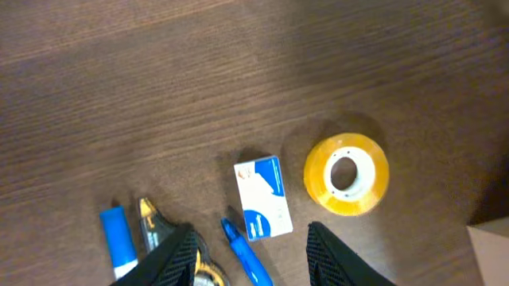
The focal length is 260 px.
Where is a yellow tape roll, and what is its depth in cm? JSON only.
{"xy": [348, 202], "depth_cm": 17.5}
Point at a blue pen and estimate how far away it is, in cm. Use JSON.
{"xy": [257, 273], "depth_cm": 17.8}
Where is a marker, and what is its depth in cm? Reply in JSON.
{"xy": [119, 239], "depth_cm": 17.4}
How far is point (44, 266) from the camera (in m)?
0.185
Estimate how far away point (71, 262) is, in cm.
18.5
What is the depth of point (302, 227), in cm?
19.1
